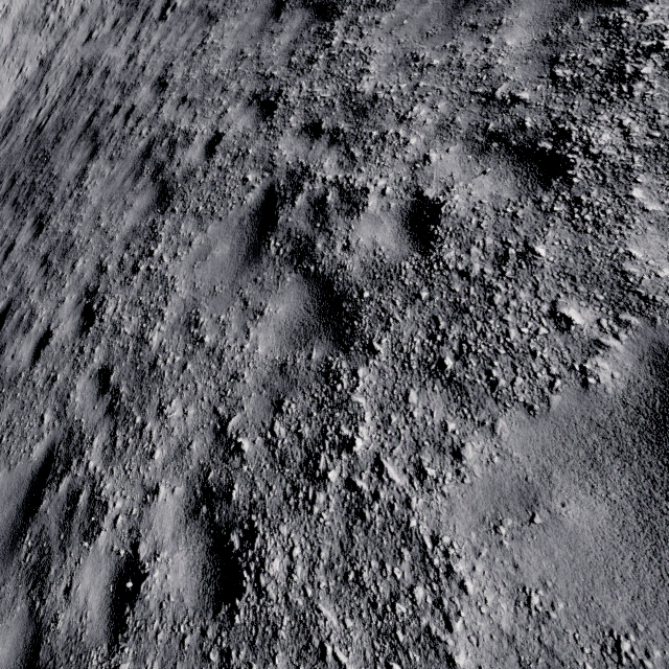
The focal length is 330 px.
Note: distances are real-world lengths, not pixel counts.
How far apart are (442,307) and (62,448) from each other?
4.52 m

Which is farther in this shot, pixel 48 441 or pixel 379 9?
pixel 379 9

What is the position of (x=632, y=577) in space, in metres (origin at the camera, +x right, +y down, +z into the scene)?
(1.48, 1.21, 1.66)

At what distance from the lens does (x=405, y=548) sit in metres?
2.11

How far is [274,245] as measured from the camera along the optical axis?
379cm

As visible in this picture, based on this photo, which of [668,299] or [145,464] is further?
[145,464]

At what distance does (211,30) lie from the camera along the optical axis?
752 cm

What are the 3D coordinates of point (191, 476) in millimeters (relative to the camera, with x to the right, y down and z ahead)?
(-1281, 1272, 3004)

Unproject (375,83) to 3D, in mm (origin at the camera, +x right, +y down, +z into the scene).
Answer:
(520, -3165, 4211)

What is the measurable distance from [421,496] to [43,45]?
2179cm

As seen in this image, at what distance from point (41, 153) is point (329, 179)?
10.5m

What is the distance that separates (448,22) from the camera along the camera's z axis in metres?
4.09

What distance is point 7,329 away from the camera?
5.89 m

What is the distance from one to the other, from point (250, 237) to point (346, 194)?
4.13 ft

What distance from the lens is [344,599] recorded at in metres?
2.13

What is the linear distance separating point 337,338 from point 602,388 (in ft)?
6.13

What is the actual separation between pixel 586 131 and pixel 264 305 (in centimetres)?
319

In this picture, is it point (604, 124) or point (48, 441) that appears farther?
point (48, 441)

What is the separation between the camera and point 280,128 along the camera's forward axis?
472cm

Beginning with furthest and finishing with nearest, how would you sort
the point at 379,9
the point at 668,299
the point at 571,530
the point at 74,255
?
the point at 74,255
the point at 379,9
the point at 668,299
the point at 571,530

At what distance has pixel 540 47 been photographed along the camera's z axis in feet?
10.9

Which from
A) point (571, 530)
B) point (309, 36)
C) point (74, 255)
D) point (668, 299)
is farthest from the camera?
point (74, 255)

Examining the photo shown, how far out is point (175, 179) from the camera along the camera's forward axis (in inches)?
216
